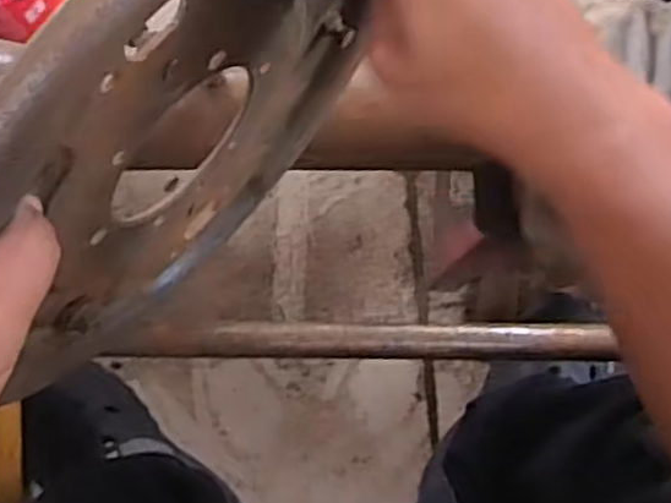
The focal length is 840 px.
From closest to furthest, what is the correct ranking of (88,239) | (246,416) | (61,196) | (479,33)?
(479,33) < (61,196) < (88,239) < (246,416)

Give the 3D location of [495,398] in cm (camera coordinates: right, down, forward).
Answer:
(13.2, 12.1, 70.8)

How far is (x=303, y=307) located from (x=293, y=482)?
16.6cm

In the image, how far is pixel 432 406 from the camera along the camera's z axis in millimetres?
823

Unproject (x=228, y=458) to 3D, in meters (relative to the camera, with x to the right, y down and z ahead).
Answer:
(-0.102, 0.197, 0.809)

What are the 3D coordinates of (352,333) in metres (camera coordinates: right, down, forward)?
(0.010, 0.048, 0.503)

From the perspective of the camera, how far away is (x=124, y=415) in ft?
2.518

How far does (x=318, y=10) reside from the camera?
0.413 meters

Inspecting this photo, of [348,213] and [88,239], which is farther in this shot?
[348,213]

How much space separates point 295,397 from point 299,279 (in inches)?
4.52

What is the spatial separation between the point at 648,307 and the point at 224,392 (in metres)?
0.582

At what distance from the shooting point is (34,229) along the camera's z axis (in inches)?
10.94

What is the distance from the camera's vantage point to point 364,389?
0.821 m

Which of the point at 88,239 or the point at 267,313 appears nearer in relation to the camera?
the point at 88,239

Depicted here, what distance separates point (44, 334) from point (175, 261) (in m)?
0.110

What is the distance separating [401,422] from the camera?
81.4cm

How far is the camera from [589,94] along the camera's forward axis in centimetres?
27.8

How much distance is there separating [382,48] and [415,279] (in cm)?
57.1

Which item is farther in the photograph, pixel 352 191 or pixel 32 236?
pixel 352 191

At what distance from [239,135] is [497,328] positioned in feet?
0.624

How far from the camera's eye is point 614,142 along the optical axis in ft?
0.911

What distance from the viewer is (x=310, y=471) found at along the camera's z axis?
0.809 metres

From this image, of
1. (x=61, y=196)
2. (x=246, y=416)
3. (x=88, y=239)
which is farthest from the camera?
(x=246, y=416)
